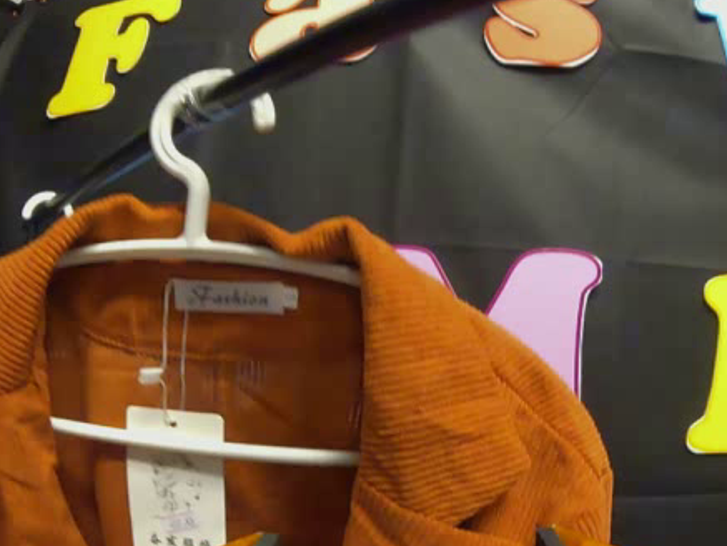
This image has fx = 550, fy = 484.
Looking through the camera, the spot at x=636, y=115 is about 0.687 m away.
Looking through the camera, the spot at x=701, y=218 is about 0.640 m away.
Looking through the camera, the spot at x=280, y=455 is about 0.219 m away.
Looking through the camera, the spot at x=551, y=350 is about 0.651 m away.
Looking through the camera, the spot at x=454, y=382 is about 0.196 m away.
